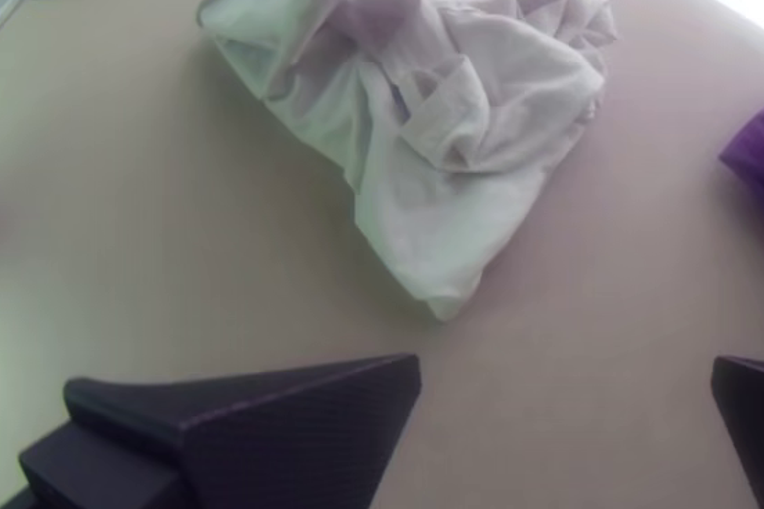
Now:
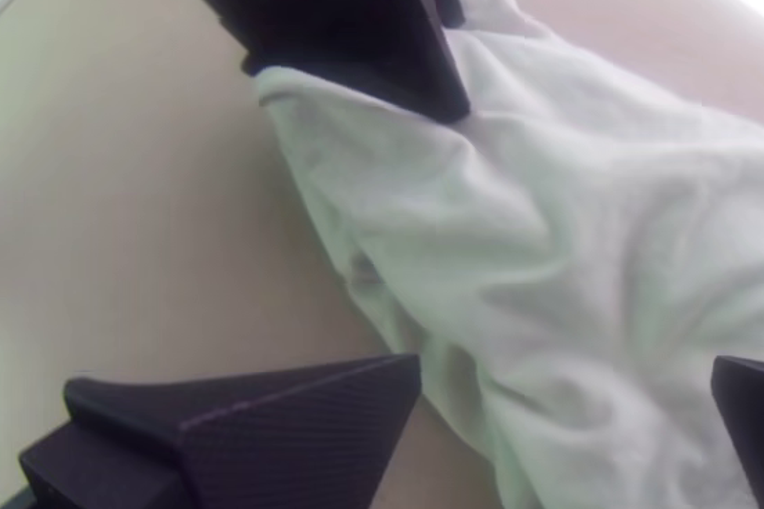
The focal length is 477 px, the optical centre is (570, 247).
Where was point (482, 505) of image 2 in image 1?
[352, 228]
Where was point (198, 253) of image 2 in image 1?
[181, 137]
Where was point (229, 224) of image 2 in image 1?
[200, 116]
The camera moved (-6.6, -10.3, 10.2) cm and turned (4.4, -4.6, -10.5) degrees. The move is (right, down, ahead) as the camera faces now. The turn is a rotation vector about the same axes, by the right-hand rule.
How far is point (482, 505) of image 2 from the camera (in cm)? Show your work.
Same point in image 1: (352, 228)
Lens distortion: too large to triangulate
Estimated depth ≈ 14.9 cm
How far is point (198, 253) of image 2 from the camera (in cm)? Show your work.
Same point in image 1: (181, 137)
Lens distortion: too large to triangulate
Estimated depth ≈ 16.0 cm
